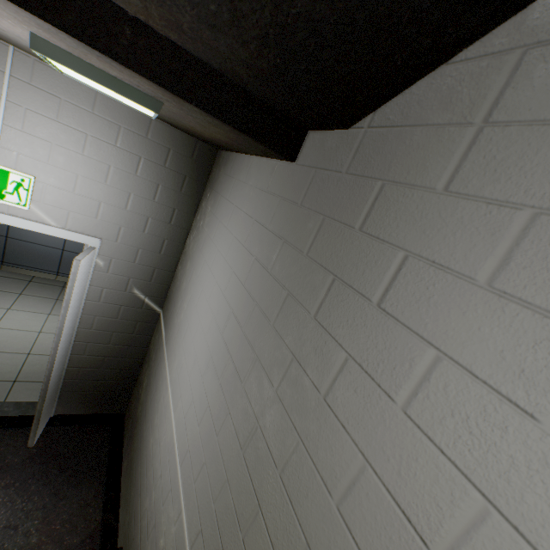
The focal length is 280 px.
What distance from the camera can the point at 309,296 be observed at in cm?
102

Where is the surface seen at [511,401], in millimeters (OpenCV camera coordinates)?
(420, 225, 488)

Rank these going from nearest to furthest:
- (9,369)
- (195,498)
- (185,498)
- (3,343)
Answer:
(195,498)
(185,498)
(9,369)
(3,343)

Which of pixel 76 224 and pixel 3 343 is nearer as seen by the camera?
pixel 76 224

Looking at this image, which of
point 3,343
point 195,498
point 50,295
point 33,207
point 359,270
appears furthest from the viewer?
point 50,295

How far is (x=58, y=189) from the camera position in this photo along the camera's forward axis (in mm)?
2287

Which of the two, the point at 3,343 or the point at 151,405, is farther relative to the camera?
the point at 3,343

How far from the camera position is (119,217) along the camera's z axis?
255cm

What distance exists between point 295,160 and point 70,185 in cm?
207

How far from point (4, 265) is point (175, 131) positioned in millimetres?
4897

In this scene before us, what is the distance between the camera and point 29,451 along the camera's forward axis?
2695mm

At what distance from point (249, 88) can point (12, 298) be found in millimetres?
5474

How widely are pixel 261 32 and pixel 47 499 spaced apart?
3.71 meters

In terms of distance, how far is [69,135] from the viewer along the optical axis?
85.7 inches

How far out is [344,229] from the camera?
95cm

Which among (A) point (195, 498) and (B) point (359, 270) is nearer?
(B) point (359, 270)

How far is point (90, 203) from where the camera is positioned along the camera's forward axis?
7.93 ft

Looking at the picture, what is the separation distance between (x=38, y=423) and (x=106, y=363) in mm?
725

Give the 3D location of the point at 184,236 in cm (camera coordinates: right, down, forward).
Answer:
(-94, -40, 286)

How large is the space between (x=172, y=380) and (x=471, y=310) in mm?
2147

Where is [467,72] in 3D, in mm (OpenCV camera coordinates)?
(493, -519, 706)

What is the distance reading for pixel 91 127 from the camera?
221 centimetres

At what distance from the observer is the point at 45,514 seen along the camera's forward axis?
2.34 metres
